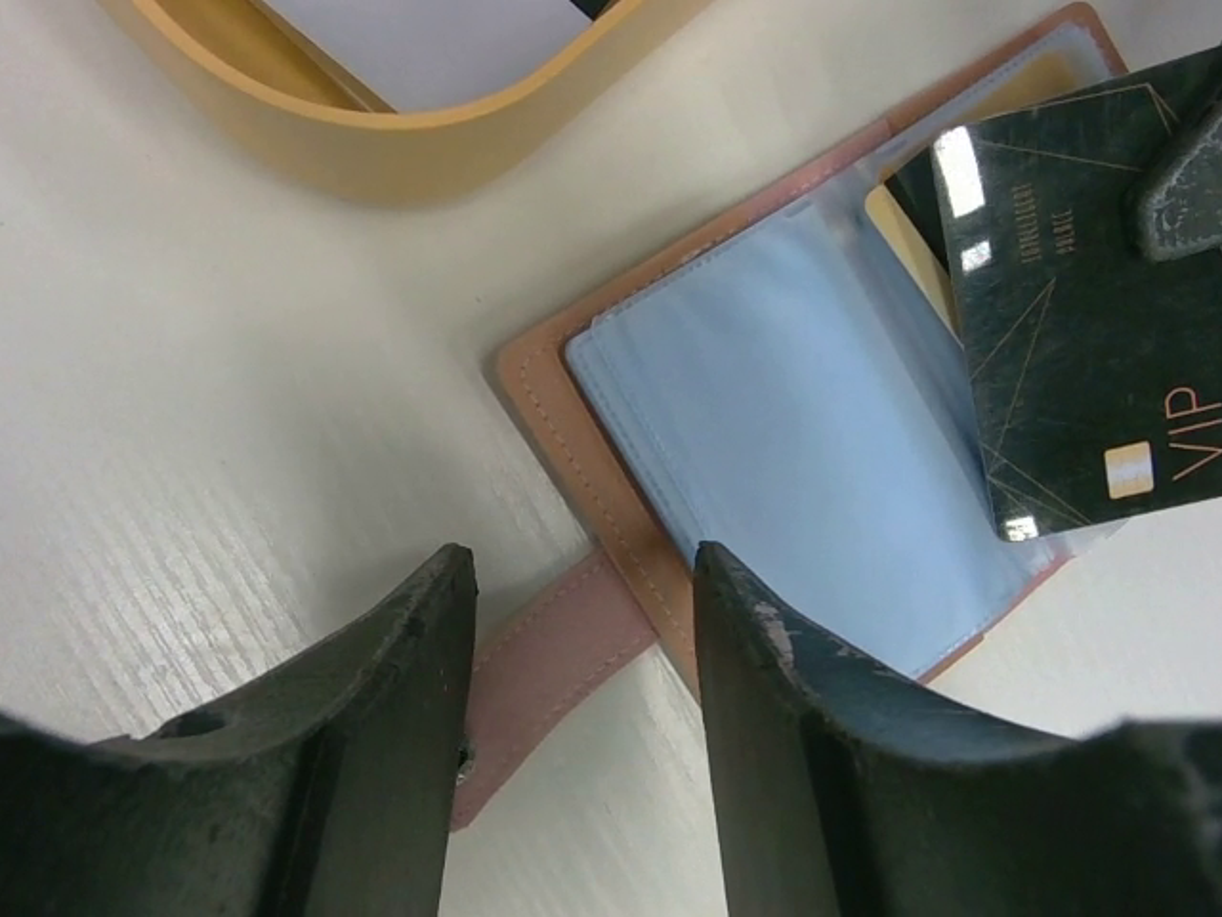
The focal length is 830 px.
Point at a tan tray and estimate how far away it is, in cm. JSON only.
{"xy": [415, 157], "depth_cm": 12.6}
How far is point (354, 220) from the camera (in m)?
0.152
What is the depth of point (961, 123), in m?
0.167
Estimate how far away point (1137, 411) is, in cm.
16.2
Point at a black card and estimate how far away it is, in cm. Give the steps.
Pixel: (1117, 348)
Edges: (1082, 92), (1147, 511)
Size in pixels = sqrt((1147 - 1082)^2 + (511 - 92)^2) = 424 px
Physical size ≈ 8.3 cm
Depth = focal length * physical size / size in pixels = 830 * 8.3 / 424 = 16.2 cm
